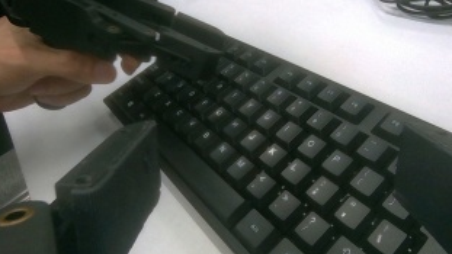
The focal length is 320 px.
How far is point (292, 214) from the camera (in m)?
0.165
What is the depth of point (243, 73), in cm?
25.3
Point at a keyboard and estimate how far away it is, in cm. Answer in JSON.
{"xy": [279, 142], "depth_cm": 20.1}
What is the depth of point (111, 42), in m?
0.183
